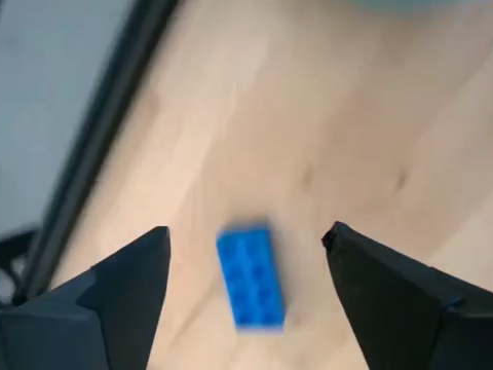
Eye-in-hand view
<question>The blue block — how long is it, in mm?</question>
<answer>63 millimeters</answer>
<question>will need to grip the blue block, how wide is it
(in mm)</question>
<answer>33 millimeters</answer>
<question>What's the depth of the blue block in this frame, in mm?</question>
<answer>211 millimeters</answer>
